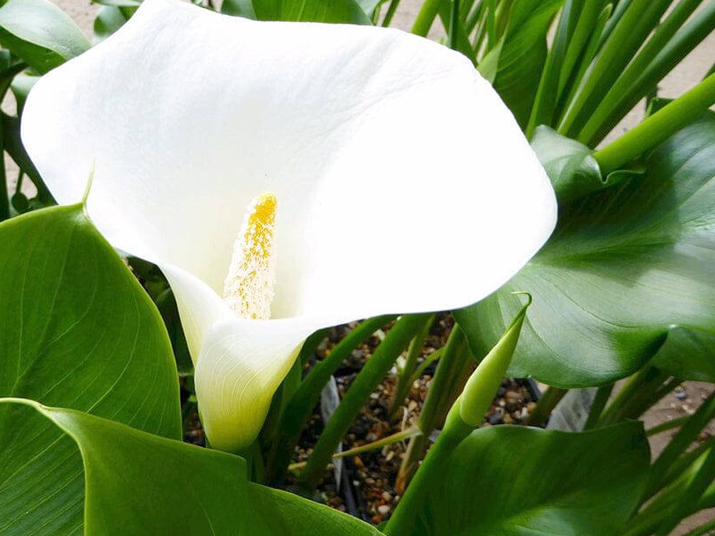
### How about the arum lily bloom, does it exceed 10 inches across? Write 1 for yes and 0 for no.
0

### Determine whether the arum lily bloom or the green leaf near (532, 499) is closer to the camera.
the arum lily bloom

